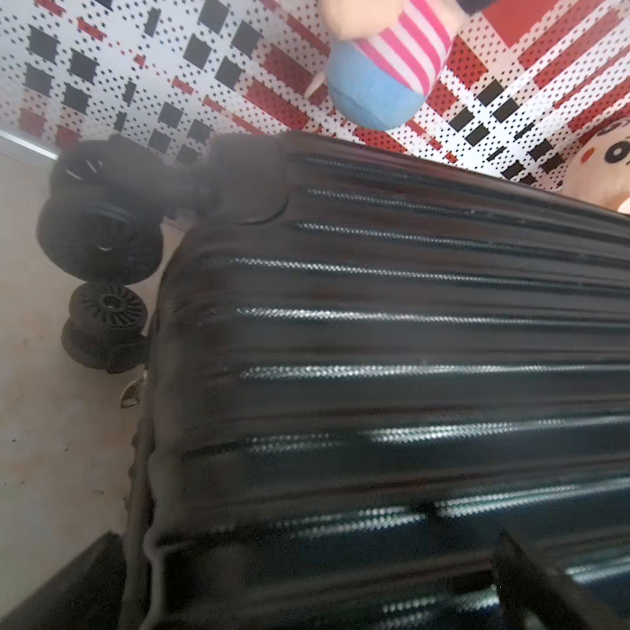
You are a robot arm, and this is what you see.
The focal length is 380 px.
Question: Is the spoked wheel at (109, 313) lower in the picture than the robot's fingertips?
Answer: No.

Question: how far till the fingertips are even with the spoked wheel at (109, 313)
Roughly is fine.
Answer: 19 cm.

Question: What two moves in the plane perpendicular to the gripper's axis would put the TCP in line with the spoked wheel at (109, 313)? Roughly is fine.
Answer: Left: 14 cm and down: 2 cm.

